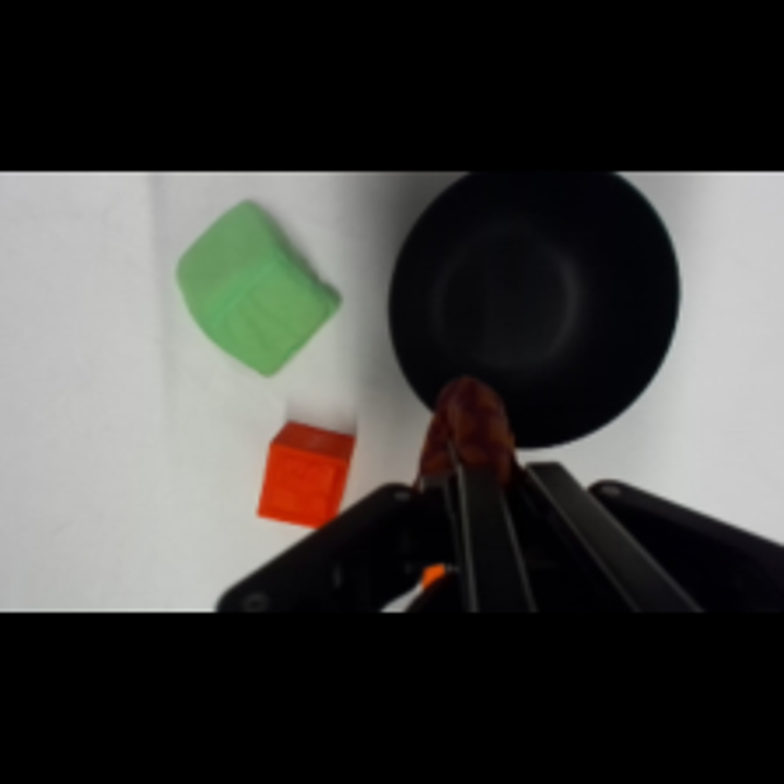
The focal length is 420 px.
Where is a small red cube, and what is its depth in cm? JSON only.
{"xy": [309, 474], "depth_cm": 29.4}
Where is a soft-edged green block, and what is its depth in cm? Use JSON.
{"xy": [257, 288], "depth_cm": 27.8}
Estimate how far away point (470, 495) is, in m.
0.103
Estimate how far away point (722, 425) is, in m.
0.338
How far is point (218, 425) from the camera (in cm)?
33.8
